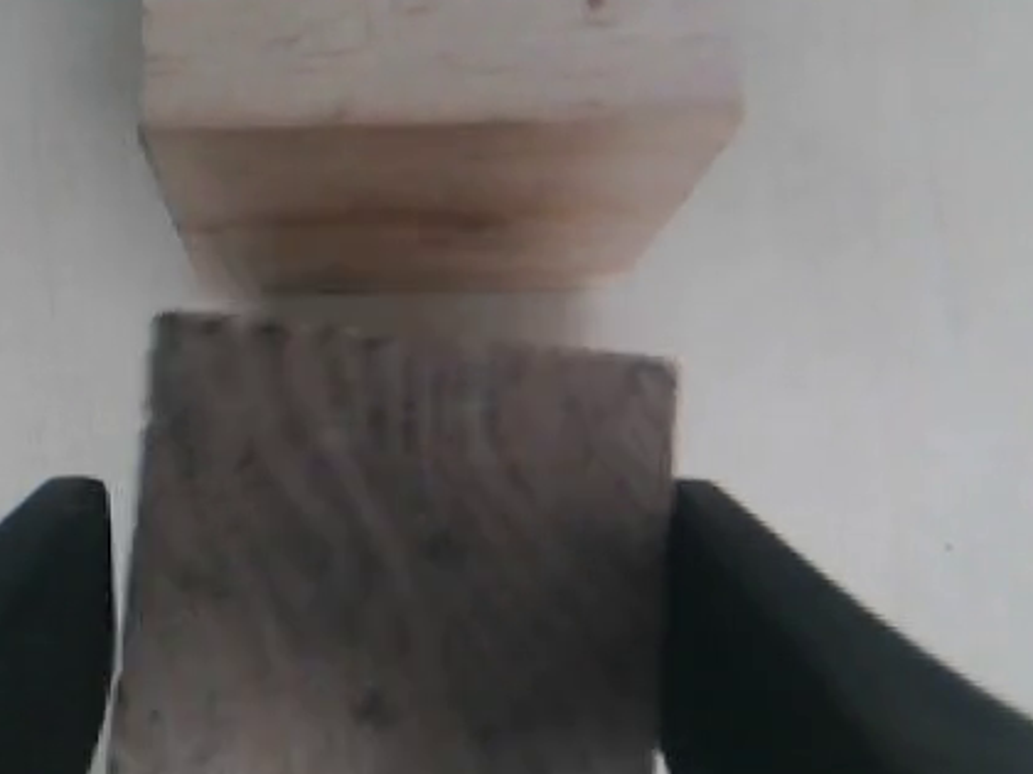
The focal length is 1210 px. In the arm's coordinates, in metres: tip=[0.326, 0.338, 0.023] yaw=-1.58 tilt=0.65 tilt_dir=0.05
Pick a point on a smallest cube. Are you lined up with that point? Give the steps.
Smallest cube: at (392, 600)
Where the gripper would land, going straight down: (369, 553)
Gap right in the picture: about 0.002 m
Gap up in the picture: about -0.005 m
Picture right, in the arm's axes = (cos(yaw), sin(yaw)) = (cos(-1.58), sin(-1.58)) = (-0.009, -1.000)
Picture up, in the arm's axes = (-sin(yaw), cos(yaw)) = (1.000, -0.009)
Move = gap right * picture right + gap up * picture up = 0.002 * (-0.009, -1.000) + (-0.005) * (1.000, -0.009) = (-0.005, -0.002) m
New position = tip + move = (0.326, 0.338) + (-0.005, -0.002) = (0.321, 0.336) m
Length of the move = sqrt((-0.005)^2 + (-0.002)^2) = 0.005 m
Lined up (within 0.02 m)? 0.005 < 0.02, so yes
